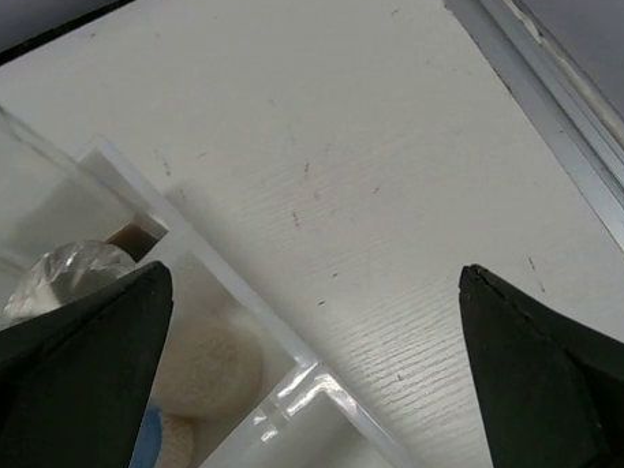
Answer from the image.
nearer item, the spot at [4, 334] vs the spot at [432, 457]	spot at [4, 334]
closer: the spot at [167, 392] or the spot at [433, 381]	spot at [167, 392]
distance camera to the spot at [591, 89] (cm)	40.8
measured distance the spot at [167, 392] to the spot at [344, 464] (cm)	11.8
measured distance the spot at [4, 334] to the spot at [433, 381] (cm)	27.5
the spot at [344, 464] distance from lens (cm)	32.3
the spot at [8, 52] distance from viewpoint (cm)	61.8
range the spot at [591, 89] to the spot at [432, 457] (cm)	30.4
